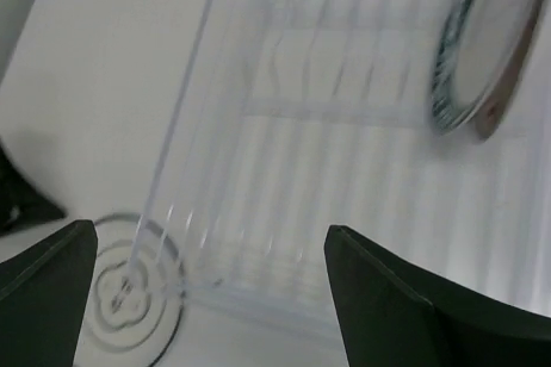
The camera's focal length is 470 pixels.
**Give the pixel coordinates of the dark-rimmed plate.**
(494, 7)

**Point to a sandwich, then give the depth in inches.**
This image doesn't seem to have a sandwich in it.

